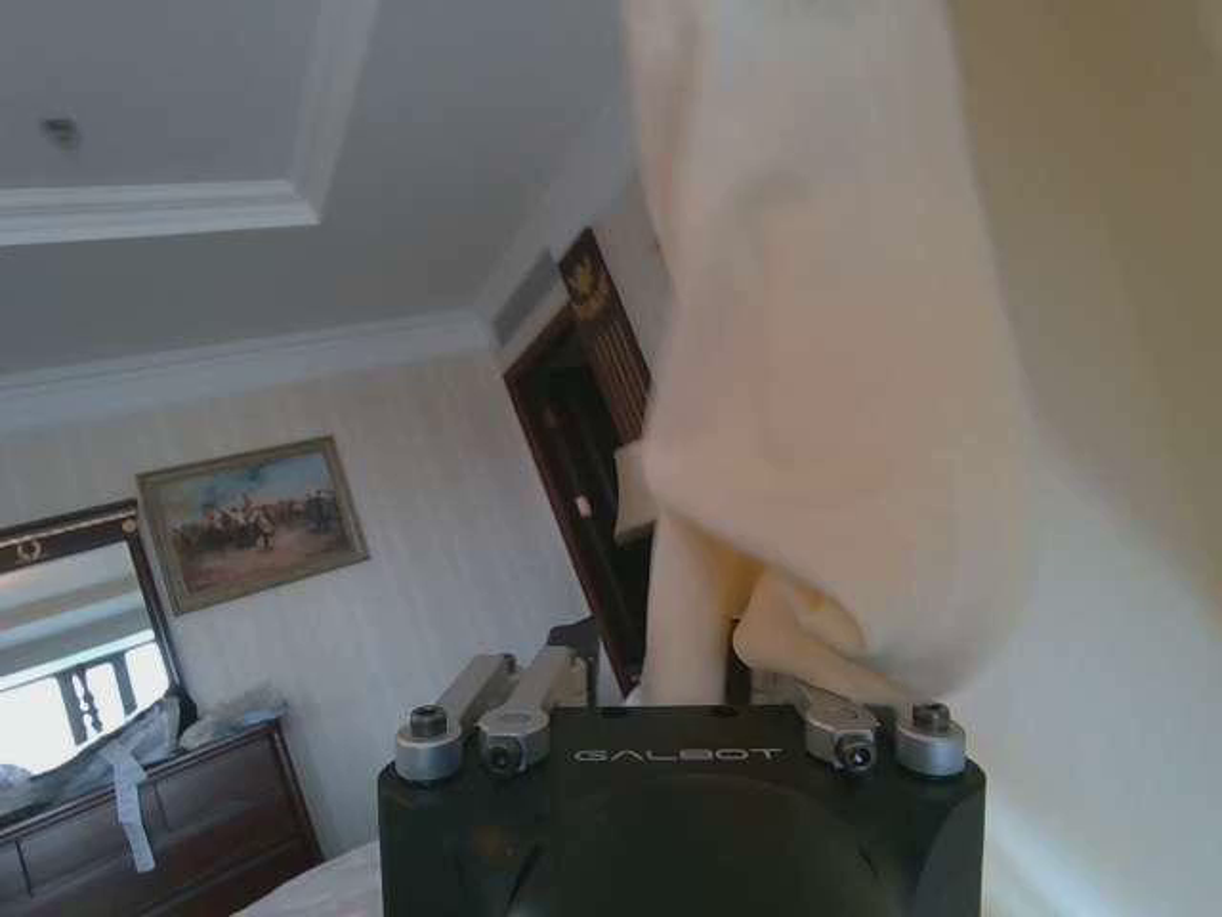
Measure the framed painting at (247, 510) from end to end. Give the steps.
True size ~ 61.3 cm
Endpoints: (231, 456), (270, 588)
Apparent size = sqrt((270 - 231)**2 + (588 - 456)**2) = 138 px
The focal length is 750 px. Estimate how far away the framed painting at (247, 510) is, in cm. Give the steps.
Distance = focal length * true size / apparent size = 750 * 61.3 / 138 = 333.2 cm
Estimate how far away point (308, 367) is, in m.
3.610
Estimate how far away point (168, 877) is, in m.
2.403
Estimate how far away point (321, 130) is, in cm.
239.6
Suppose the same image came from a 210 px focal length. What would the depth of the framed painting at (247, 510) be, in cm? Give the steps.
Distance = focal length * true size / apparent size = 210 * 61.3 / 138 = 93.3 cm
